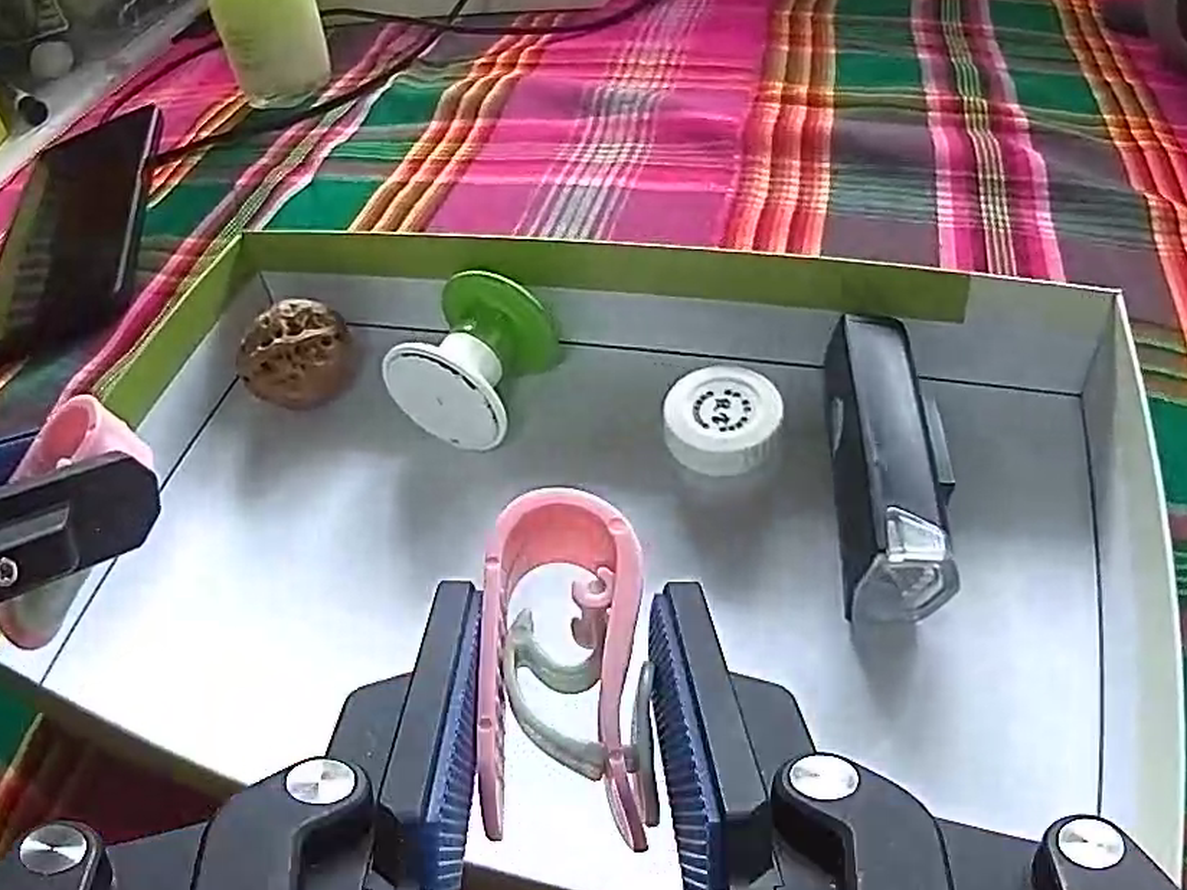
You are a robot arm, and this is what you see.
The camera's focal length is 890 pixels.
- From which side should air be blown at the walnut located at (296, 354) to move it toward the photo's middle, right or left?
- Left.
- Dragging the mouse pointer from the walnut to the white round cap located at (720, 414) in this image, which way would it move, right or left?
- Right.
